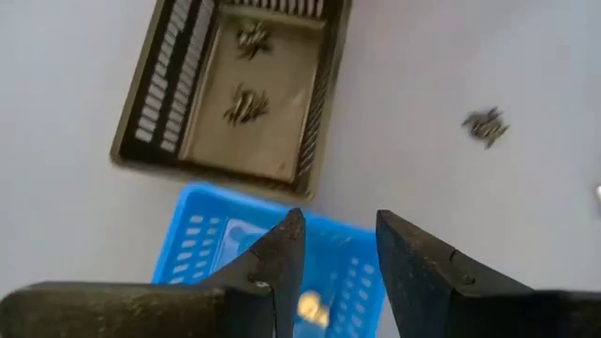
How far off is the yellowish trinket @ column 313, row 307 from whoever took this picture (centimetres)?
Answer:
19.8 centimetres
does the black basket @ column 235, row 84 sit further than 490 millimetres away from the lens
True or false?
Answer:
False
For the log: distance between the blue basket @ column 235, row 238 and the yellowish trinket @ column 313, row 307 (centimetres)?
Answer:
6.9 centimetres
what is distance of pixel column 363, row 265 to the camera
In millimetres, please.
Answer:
175 millimetres
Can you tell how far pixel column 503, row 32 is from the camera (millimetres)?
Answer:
235 millimetres
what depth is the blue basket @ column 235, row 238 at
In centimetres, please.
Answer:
20.9 centimetres
